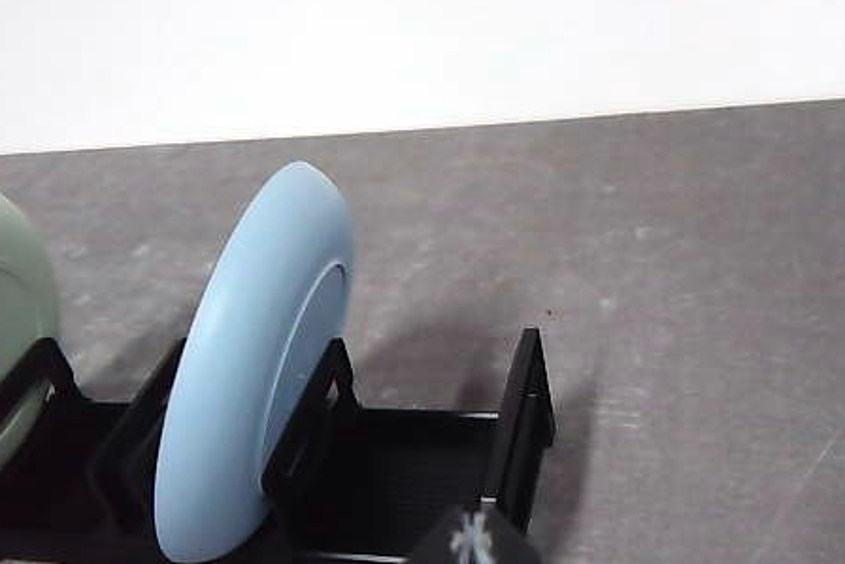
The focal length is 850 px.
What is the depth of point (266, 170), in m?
0.805
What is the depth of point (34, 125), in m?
0.915
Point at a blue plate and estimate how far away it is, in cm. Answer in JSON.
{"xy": [272, 310], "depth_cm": 33.7}
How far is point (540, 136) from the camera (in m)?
0.770
